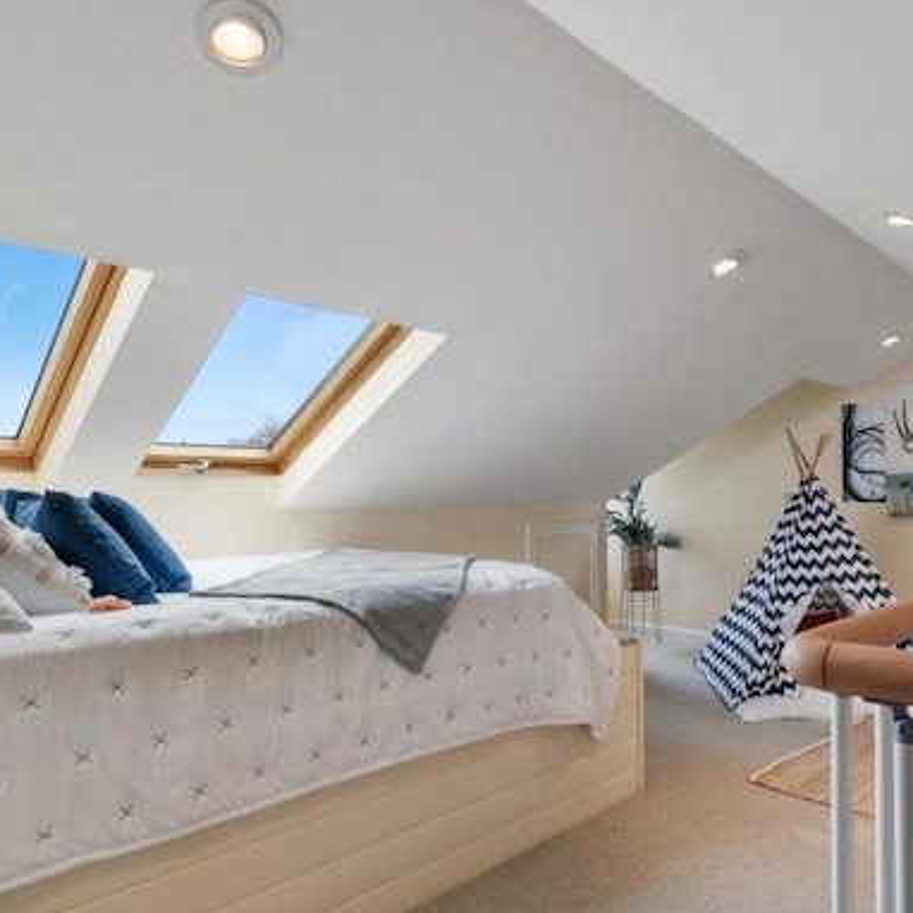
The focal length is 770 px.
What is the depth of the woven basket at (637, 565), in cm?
528.1
